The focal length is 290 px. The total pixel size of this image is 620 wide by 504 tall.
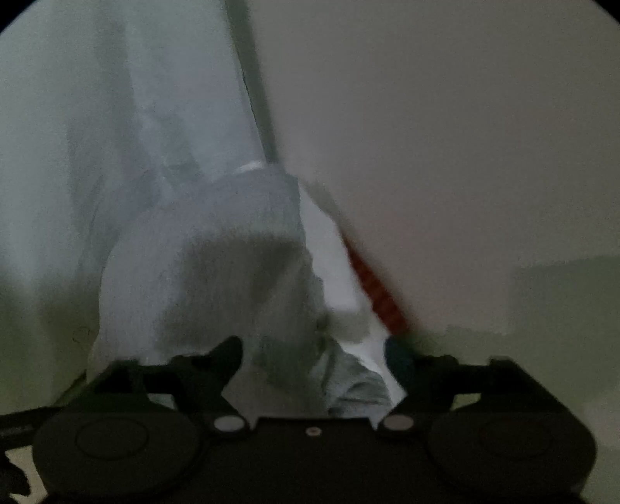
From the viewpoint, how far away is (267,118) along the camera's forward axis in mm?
271

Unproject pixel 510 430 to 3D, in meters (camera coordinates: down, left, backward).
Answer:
(0.035, -0.042, -0.044)

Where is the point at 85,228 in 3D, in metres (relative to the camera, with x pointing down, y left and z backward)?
(-0.043, 0.253, -0.237)

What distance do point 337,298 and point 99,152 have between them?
0.865 feet

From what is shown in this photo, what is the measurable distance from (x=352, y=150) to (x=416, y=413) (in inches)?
6.89

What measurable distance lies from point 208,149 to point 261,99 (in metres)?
0.081

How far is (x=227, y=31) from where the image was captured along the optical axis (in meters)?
0.200

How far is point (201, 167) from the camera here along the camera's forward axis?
29.4 centimetres

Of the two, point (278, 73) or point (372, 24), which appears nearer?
point (372, 24)

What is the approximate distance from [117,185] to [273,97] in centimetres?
18.5

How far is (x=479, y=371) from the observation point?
0.078 metres

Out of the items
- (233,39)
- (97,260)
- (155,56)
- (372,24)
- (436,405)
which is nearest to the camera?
(436,405)

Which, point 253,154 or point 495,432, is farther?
point 253,154

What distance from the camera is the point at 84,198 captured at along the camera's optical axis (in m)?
0.218

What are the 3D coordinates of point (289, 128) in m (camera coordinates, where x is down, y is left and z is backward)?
(-0.130, 0.025, -0.245)

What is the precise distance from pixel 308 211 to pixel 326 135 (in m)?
0.064

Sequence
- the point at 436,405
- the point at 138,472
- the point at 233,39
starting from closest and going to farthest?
the point at 138,472 → the point at 436,405 → the point at 233,39

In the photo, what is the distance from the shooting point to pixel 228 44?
0.211 meters

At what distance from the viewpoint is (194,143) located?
10.59 inches

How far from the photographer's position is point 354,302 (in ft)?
0.627

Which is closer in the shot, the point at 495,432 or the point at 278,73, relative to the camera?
the point at 495,432

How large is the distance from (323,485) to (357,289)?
0.161 meters

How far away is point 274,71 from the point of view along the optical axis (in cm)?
21.3
